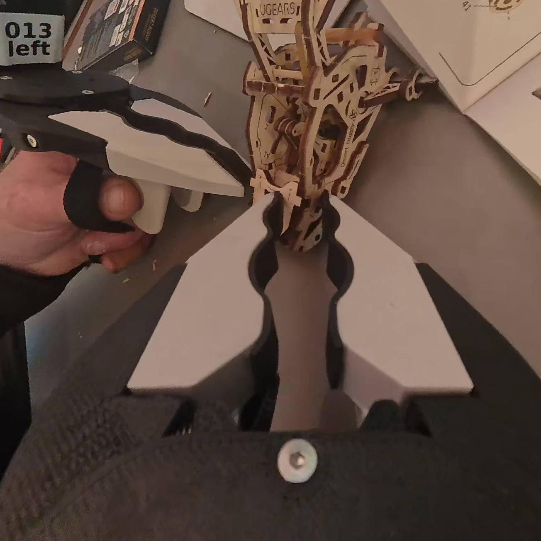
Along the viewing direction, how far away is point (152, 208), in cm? Around 18.6 cm.
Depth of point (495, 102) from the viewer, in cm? About 11.1 cm.
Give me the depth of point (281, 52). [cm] Depth: 12.3 cm.
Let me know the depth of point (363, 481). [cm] I'd estimate 5.1 cm.
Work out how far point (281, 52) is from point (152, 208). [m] roughly 0.106 m
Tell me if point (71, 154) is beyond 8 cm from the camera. Yep.
